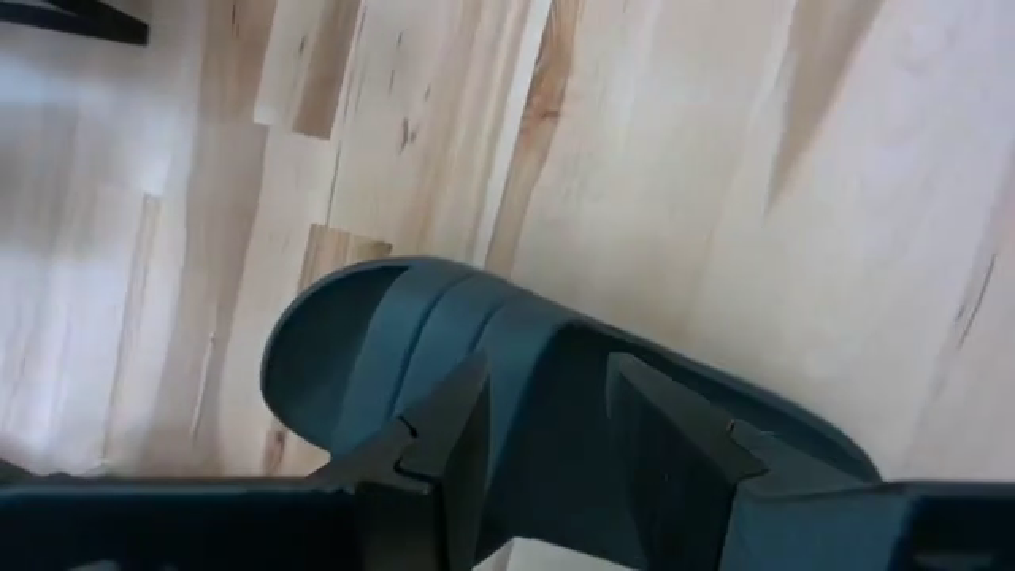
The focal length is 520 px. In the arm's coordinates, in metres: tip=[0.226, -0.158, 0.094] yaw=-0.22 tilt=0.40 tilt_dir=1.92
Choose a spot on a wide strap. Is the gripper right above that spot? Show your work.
Wide strap: at (524, 343)
Spot straight below the gripper: (585, 343)
Gap right in the picture ≈ -0.019 m
Gap up in the picture ≈ 0.001 m
Picture right, in the arm's axes = (cos(yaw), sin(yaw)) = (cos(-0.22), sin(-0.22)) = (0.976, -0.218)
Picture up, in the arm's axes = (-sin(yaw), cos(yaw)) = (0.218, 0.976)
Move = gap right × picture right + gap up × picture up = -0.019 × (0.976, -0.218) + 0.001 × (0.218, 0.976) = (-0.018, 0.005) m
New position = tip + move = (0.226, -0.158) + (-0.018, 0.005) = (0.208, -0.153) m
Distance to move = √((-0.018)² + 0.005²) = 0.019 m
Lined up (within 0.02 m)? 0.019 < 0.02, so yes
